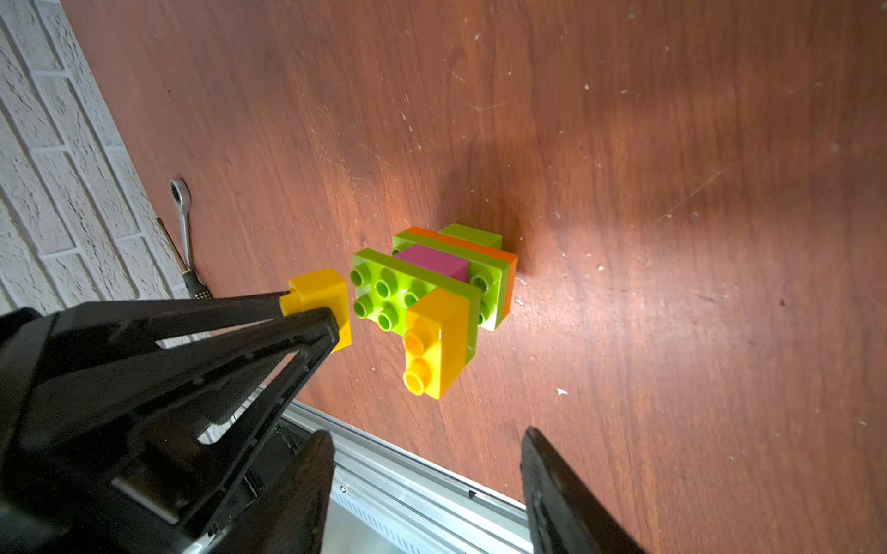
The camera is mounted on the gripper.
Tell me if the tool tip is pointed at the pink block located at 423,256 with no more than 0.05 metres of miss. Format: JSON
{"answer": true}
